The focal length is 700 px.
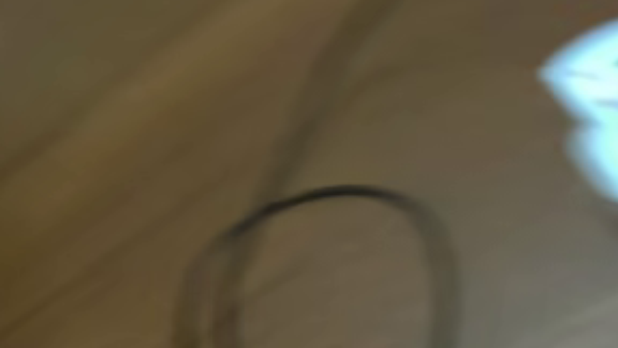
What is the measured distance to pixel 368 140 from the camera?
1.569ft

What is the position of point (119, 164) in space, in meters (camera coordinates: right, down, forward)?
(-0.165, -0.008, 0.601)

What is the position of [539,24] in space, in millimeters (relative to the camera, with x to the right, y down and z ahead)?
(143, -92, 452)

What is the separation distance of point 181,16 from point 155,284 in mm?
228

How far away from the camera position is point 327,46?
1.755 feet

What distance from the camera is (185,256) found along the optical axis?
515 millimetres

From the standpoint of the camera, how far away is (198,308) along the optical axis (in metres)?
0.488

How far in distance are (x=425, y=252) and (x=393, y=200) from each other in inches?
1.70

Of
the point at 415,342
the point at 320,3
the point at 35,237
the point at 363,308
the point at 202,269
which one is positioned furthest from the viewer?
the point at 35,237

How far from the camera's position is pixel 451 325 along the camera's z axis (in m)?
0.392

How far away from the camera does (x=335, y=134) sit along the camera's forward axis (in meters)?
0.495

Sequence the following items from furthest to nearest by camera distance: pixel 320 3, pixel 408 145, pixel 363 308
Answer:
1. pixel 320 3
2. pixel 408 145
3. pixel 363 308

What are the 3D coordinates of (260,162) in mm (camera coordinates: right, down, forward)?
(-36, -8, 519)

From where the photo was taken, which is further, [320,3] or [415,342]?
[320,3]

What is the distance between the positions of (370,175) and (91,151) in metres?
0.289

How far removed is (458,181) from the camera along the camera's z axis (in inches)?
16.98

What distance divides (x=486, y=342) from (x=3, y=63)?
1.461ft

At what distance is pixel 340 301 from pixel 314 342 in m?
0.030

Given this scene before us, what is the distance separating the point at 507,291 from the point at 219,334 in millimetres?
195

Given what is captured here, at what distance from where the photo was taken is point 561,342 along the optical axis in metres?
0.360

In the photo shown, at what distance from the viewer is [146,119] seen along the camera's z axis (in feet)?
1.994

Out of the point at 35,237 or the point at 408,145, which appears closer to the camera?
the point at 408,145

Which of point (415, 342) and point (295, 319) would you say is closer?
point (415, 342)
